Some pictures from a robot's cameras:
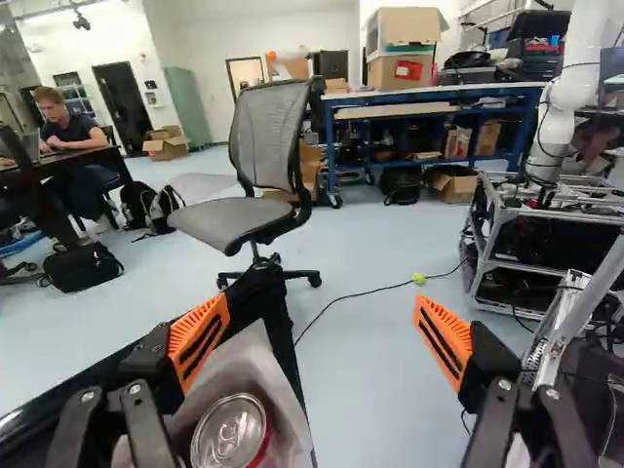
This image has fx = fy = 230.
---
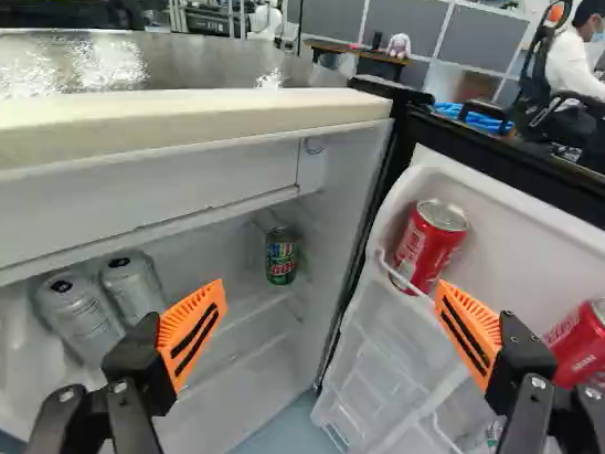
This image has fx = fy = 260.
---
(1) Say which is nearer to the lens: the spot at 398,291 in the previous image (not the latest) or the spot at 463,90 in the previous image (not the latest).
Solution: The spot at 398,291 in the previous image (not the latest).
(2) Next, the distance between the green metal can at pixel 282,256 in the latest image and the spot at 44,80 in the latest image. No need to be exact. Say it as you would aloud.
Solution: Thirty-eight centimetres.
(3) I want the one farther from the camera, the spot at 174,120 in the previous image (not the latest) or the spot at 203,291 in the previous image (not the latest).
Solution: The spot at 174,120 in the previous image (not the latest).
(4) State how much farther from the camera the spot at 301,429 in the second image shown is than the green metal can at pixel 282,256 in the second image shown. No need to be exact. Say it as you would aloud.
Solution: Seventeen centimetres.
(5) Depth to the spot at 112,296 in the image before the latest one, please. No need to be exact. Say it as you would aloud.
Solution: One hundred forty-four centimetres.
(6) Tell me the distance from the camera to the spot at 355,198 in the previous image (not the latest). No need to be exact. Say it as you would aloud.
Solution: Two hundred fifty-nine centimetres.
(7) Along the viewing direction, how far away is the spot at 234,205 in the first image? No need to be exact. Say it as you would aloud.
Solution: One hundred twelve centimetres.
